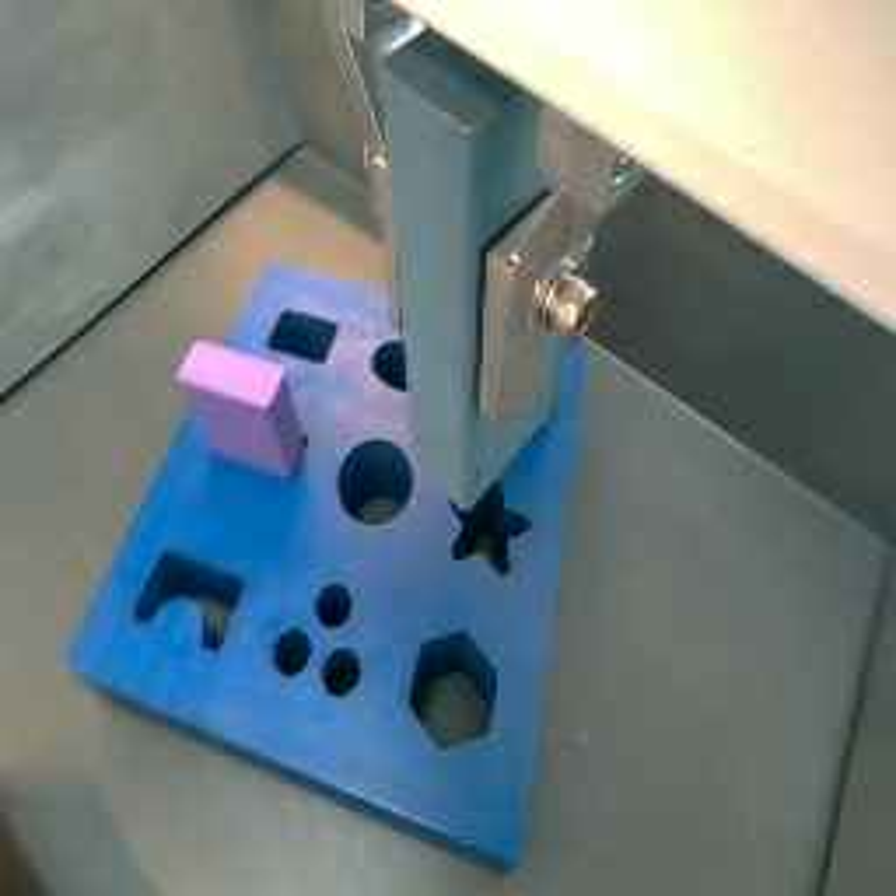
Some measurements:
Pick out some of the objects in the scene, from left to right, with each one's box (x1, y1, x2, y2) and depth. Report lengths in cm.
blue shape sorting board: [70, 266, 584, 868], 27.5 cm
purple block: [178, 343, 304, 476], 27.4 cm

